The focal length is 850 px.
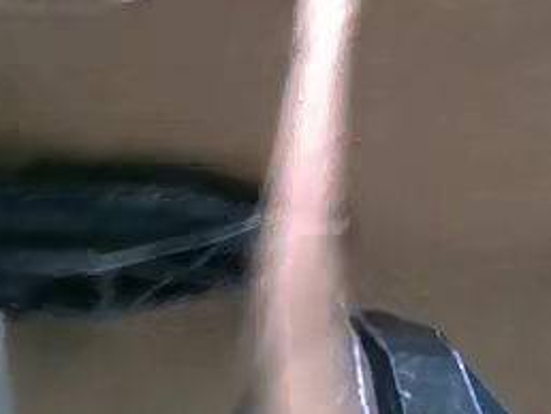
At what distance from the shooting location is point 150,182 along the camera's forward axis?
115mm

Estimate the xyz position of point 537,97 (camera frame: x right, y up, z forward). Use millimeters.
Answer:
(30, 13, 97)

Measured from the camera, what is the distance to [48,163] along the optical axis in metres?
0.12

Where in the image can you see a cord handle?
(306,342)

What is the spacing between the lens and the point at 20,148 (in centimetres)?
11.4

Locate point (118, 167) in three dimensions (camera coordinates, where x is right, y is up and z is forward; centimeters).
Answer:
(-2.1, 0.5, 11.4)

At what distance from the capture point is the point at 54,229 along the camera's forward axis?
0.375 ft

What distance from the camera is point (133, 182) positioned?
0.12 meters

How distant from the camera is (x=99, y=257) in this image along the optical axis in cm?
11.5

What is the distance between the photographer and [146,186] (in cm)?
11.5

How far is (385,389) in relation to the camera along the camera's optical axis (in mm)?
72
